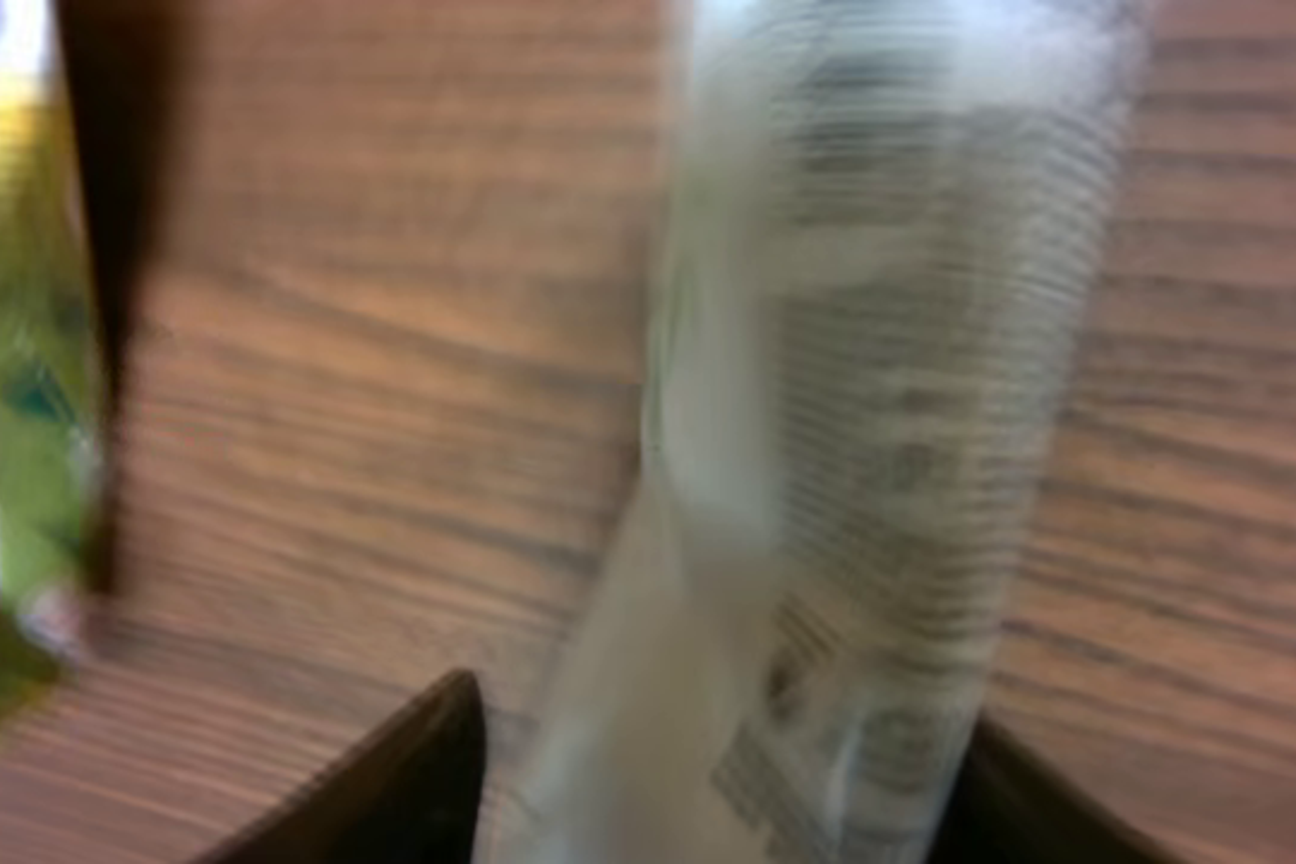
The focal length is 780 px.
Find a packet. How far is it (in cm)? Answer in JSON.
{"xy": [898, 123], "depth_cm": 10.8}
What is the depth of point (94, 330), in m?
0.14
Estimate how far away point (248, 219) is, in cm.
13.3
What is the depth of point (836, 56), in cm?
10.9
